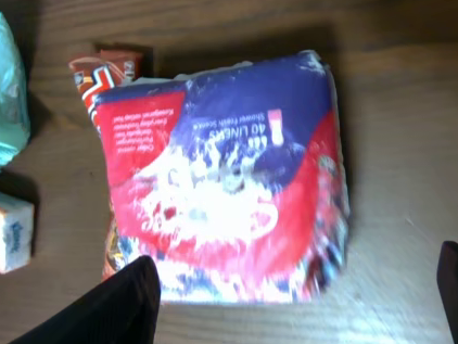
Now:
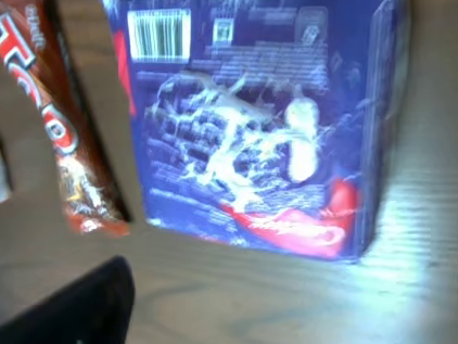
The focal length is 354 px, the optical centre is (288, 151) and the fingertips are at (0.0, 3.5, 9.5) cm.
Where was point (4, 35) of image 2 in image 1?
[98, 85]
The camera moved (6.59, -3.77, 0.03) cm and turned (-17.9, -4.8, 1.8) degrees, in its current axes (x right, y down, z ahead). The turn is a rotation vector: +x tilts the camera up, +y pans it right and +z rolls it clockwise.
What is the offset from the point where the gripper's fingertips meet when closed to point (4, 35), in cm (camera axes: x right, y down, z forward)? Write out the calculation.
In image 1: (98, 85)
Lens distortion: small
With the camera's turn undone = (98, 85) rotated by (17.9, 4.8, -1.8) degrees = (112, -29)
Shift in x = 112 − 4 = 108 px
Pixels from centre = 112 − 288 = -176 px
Depth = (focal length × move right − pixels from centre × move ahead) ÷ shift = (354 × 6.59 − (-176) × 0.03) ÷ 108 = (2332.86 − (-5.28)) ÷ 108 = 2338.14 ÷ 108 = 21.6 cm
Right of the camera ≈ -17.6 cm
Down from the camera ≈ -7.2 cm
Offset = (right, down, depth) − fingertips = (-17.6, -7.2, 21.6) − (0.0, 3.5, 9.5) = (-17.6, -10.7, 12.1) cm
If I closed now, would that point be between the fingertips? no
